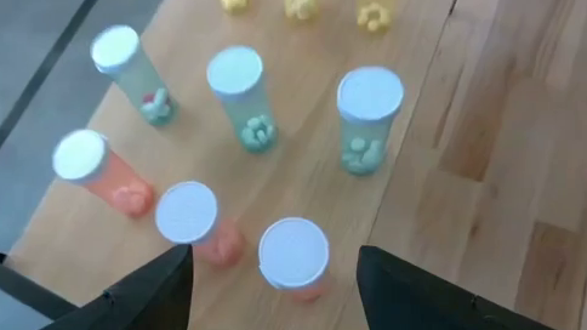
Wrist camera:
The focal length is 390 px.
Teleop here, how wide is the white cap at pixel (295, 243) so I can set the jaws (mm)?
26 mm

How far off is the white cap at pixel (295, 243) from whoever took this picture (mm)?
146 mm

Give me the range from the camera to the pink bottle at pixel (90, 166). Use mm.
179 mm

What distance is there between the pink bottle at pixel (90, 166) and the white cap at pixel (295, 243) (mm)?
101 mm

